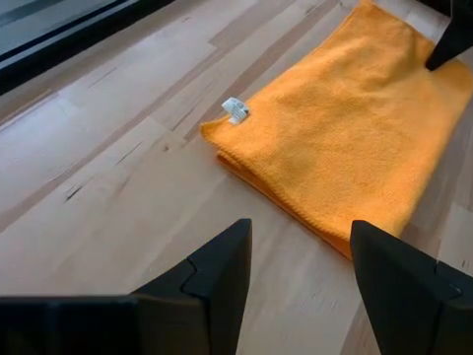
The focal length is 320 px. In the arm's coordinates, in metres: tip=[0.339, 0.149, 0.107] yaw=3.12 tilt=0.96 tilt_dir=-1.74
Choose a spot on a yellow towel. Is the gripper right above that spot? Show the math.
Yellow towel: pixel (338, 141)
Spot straight below the gripper: (256, 311)
Gap right in the image ≈ 0.068 m
Gap up in the image ≈ 0.146 m
Image right, in the arm's axes = (cos(yaw), sin(yaw)) = (cos(3.12), sin(3.12)) = (-1.000, 0.022)
Image up, in the arm's axes = (-sin(yaw), cos(yaw)) = (-0.022, -1.000)
Move = gap right × image right + gap up × image up = 0.068 × (-1.000, 0.022) + 0.146 × (-0.022, -1.000) = (-0.071, -0.145) m
Goal = tip + move = (0.339, 0.149) + (-0.071, -0.145) = (0.268, 0.004) m
Length of the move = √((-0.071)² + (-0.145)²) = 0.161 m
Lined up (within 0.02 m)? 0.161 ≥ 0.02, so no
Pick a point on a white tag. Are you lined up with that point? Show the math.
White tag: pixel (235, 107)
Spot straight below the gripper: (256, 311)
Gap right in the image ≈ -0.028 m
Gap up in the image ≈ 0.160 m
Image right, in the arm's axes = (cos(yaw), sin(yaw)) = (cos(3.12), sin(3.12)) = (-1.000, 0.022)
Image up, in the arm's axes = (-sin(yaw), cos(yaw)) = (-0.022, -1.000)
Move = gap right × image right + gap up × image up = -0.028 × (-1.000, 0.022) + 0.160 × (-0.022, -1.000) = (0.024, -0.161) m
Goal = tip + move = (0.339, 0.149) + (0.024, -0.161) = (0.363, -0.012) m
Length of the move = √(0.024² + (-0.161)²) = 0.163 m
Lined up (within 0.02 m)? 0.163 ≥ 0.02, so no
